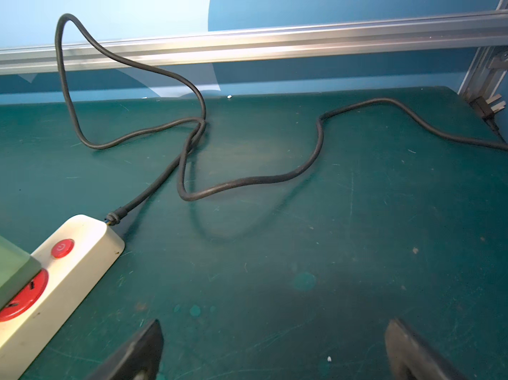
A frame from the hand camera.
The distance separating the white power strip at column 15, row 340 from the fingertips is 0.18 m.
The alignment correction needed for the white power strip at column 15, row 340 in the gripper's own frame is 0.17 m left and 0.06 m down.
